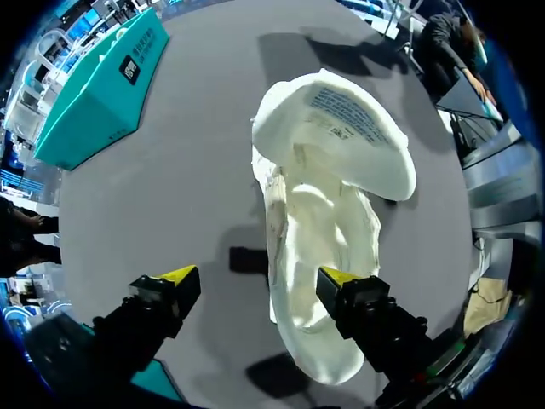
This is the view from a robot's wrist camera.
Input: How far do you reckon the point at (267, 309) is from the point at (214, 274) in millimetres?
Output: 76 millimetres
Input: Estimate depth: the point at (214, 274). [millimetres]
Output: 196 millimetres
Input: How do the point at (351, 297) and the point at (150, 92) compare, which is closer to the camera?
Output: the point at (351, 297)
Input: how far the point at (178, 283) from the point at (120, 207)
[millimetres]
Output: 240 millimetres
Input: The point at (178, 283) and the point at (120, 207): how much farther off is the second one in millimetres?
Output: 143 millimetres
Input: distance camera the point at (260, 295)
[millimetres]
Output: 190 millimetres
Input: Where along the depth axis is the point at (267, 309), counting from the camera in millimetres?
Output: 186 millimetres
